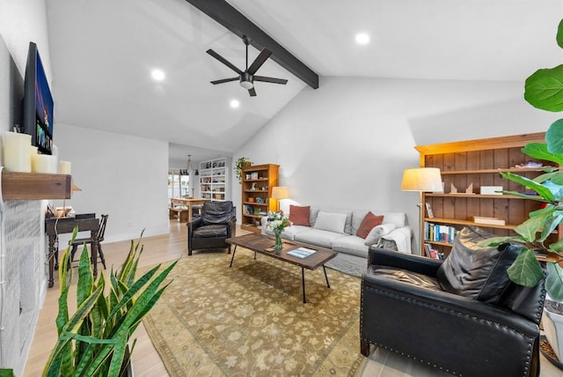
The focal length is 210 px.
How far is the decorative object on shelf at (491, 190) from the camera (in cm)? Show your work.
Endpoints: (479, 190), (503, 190)
Physical span ≈ 28.0 cm
Apparent span = 503 - 479 = 24 px
Depth = focal length · physical span / apparent span = 210 · 28.0 / 24 = 245.0 cm
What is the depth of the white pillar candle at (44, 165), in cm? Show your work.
Endpoints: (32, 163), (57, 163)
Physical span ≈ 12.1 cm
Apparent span = 57 - 32 = 25 px
Depth = focal length · physical span / apparent span = 210 · 12.1 / 25 = 101.6 cm
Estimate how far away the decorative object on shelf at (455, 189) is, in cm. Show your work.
Endpoints: (450, 188), (473, 188)
Physical span ≈ 30.1 cm
Apparent span = 473 - 450 = 23 px
Depth = focal length · physical span / apparent span = 210 · 30.1 / 23 = 274.8 cm
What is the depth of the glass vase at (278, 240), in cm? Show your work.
Endpoints: (278, 230), (278, 250)
Physical span ≈ 26.4 cm
Apparent span = 250 - 230 = 20 px
Depth = focal length · physical span / apparent span = 210 · 26.4 / 20 = 277.2 cm
